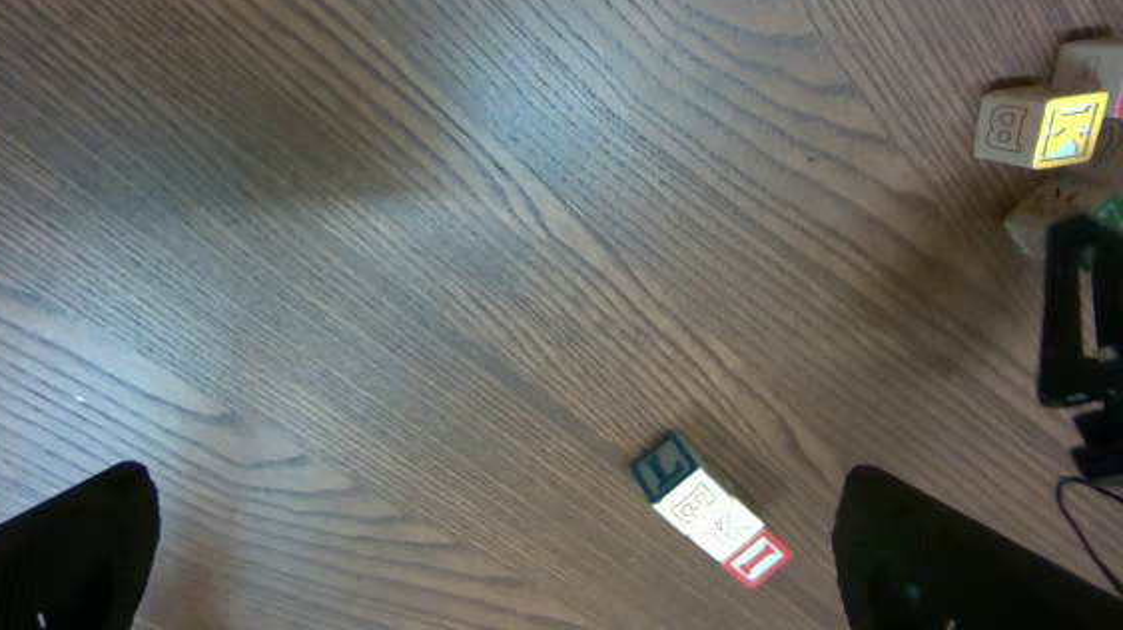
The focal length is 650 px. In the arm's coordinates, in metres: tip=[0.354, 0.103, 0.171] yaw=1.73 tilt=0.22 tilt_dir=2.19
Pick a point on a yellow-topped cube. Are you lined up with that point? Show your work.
Yellow-topped cube: at (1036, 122)
Spot straight below the gripper: (397, 202)
Gap right in the image: about 0.264 m
Gap up in the image: about 0.031 m
Image right, in the arm's axes = (cos(yaw), sin(yaw)) = (cos(1.73), sin(1.73)) = (-0.159, 0.987)
Image up, in the arm's axes = (-sin(yaw), cos(yaw)) = (-0.987, -0.159)
Move = gap right * image right + gap up * image up = 0.264 * (-0.159, 0.987) + 0.031 * (-0.987, -0.159) = (-0.073, 0.256) m
Target = tip + move = (0.354, 0.103) + (-0.073, 0.256) = (0.281, 0.359) m
Distance to move = sqrt((-0.073)^2 + 0.256^2) = 0.266 m
Lined up (within 0.02 m)? 0.266 >= 0.02, so no
